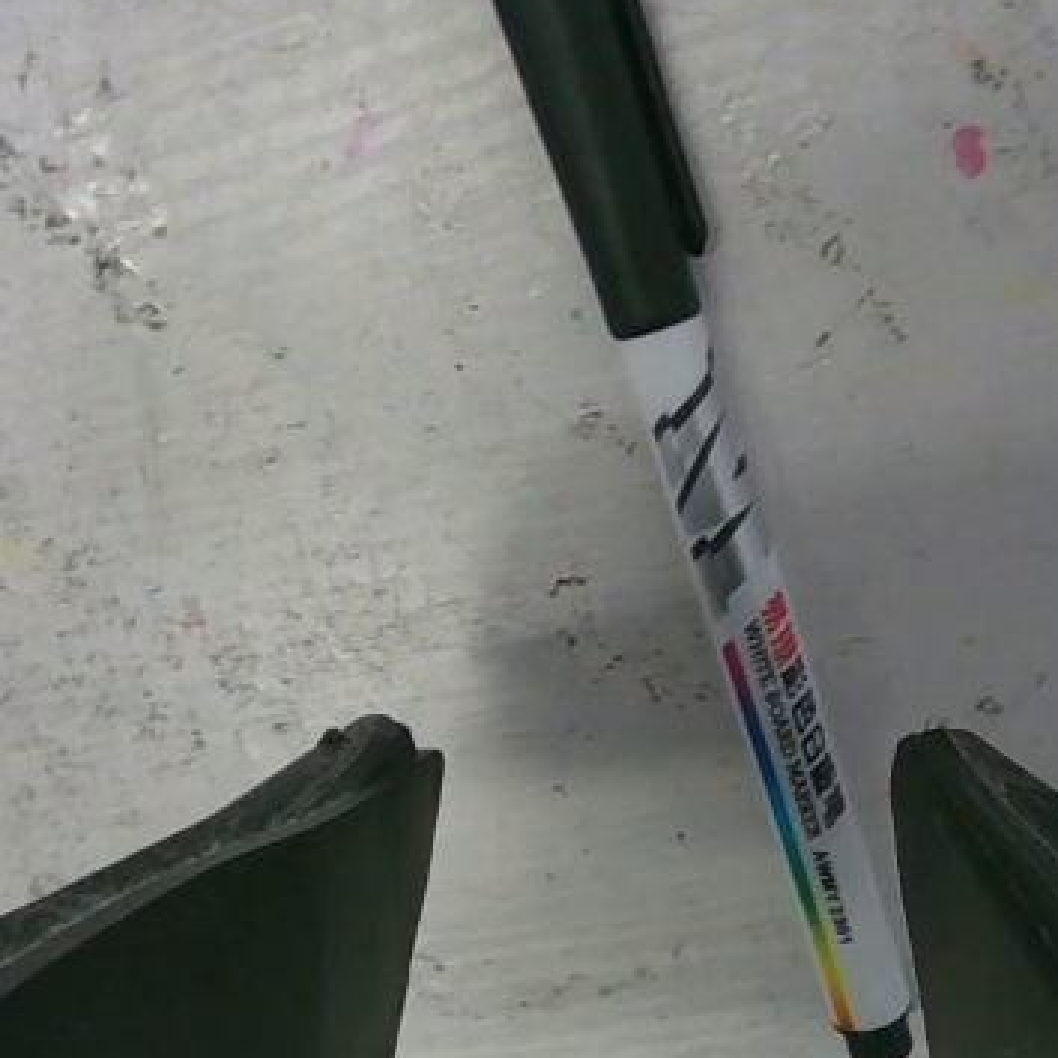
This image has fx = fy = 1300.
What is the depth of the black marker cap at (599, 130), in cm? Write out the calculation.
Physical size ≈ 1.4 cm
Opposite edges: (548, 149), (669, 106)
Size in pixels = sqrt((669 - 548)^2 + (149 - 106)^2) = 128 px
Depth = focal length * physical size / size in pixels = 1300 * 1.4 / 128 = 14.2 cm
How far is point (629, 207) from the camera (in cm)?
13.9
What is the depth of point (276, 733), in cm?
17.3
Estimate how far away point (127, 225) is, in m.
0.154
